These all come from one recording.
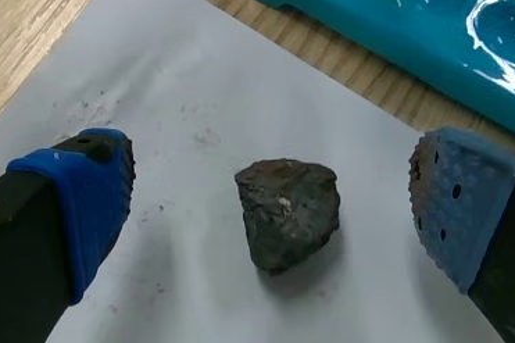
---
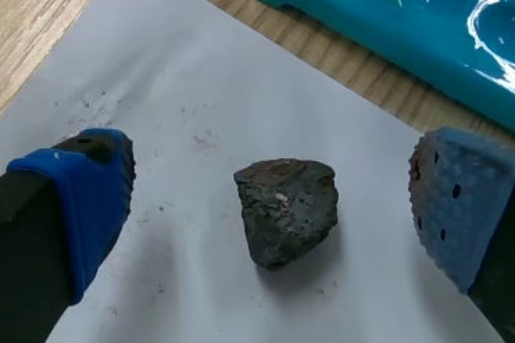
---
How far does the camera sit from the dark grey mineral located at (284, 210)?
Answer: The camera is 11.8 cm from the dark grey mineral located at (284, 210).
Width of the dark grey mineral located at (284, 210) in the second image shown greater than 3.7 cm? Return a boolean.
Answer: false
